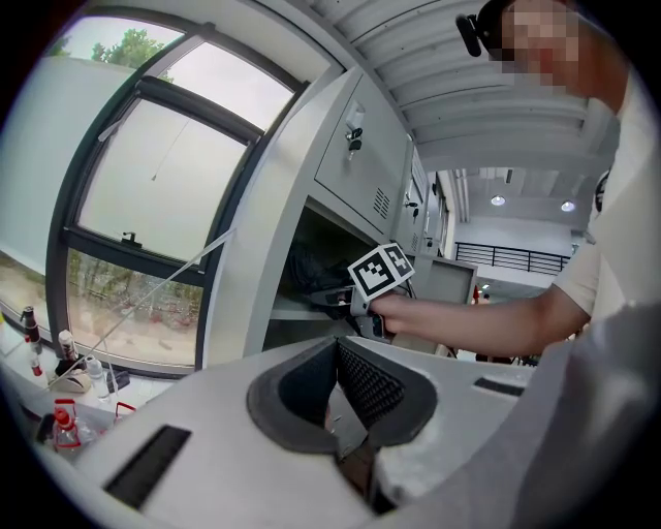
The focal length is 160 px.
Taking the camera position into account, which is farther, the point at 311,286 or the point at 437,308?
the point at 311,286

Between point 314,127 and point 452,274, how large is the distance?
17.43 inches

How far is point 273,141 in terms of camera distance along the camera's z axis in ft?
2.436

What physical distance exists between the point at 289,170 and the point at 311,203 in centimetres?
7.4

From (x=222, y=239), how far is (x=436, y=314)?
64.0cm

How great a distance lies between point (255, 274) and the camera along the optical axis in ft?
0.737

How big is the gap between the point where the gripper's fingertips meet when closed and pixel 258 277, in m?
0.157

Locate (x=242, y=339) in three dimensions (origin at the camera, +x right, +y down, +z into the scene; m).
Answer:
(-0.140, 0.120, 0.209)

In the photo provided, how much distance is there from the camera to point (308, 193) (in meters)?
0.239

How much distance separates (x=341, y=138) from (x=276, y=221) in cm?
21.8

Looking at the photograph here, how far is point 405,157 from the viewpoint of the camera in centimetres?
46.2

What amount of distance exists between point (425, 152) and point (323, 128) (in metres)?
1.775

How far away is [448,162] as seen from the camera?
1.231m

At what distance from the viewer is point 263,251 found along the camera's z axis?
225 mm

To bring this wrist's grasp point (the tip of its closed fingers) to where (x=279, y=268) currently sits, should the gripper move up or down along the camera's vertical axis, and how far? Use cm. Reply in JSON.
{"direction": "up", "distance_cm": 4.5}

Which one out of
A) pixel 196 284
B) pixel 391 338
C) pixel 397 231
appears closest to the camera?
pixel 391 338

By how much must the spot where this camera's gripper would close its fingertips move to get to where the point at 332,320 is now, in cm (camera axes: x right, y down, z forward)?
(-0.8, 13.0, 36.0)

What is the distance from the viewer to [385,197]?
0.397 m

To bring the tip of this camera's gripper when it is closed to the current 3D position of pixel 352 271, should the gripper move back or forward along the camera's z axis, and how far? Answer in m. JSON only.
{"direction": "forward", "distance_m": 0.138}

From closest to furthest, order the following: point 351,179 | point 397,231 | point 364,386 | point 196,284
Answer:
point 364,386 < point 351,179 < point 397,231 < point 196,284

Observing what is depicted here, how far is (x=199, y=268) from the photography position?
641 mm

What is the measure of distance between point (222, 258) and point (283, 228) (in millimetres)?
654

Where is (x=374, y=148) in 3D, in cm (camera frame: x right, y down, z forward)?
(10.7, -29.2, 33.9)

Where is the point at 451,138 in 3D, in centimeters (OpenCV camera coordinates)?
(126.0, -130.3, 113.9)

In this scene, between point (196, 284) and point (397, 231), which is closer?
point (397, 231)

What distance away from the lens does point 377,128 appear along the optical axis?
33.9cm

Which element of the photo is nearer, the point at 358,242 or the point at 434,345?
the point at 434,345
